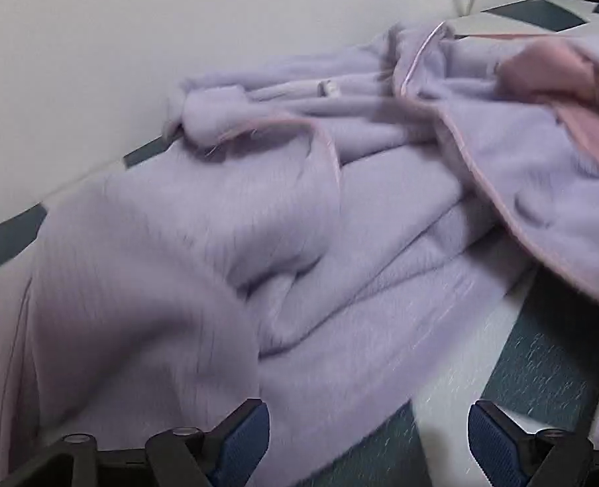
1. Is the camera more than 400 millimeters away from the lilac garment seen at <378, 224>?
No.
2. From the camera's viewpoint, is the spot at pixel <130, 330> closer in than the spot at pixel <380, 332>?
Yes.
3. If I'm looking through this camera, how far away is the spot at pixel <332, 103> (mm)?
322 millimeters.
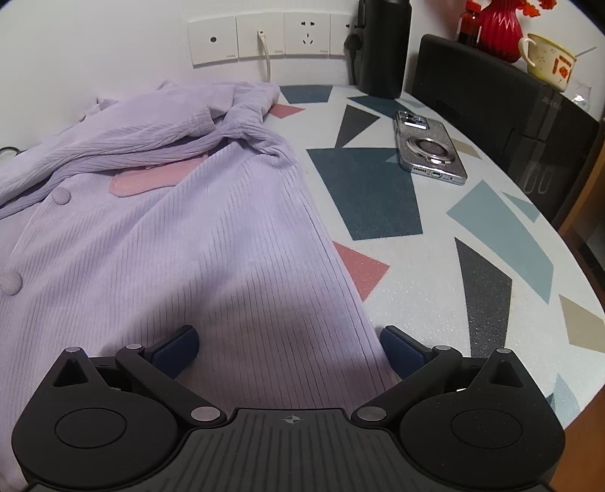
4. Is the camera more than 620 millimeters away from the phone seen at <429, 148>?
No.
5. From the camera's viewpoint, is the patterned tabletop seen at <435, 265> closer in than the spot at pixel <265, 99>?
Yes.
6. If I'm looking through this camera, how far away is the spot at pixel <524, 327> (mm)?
149 millimeters.
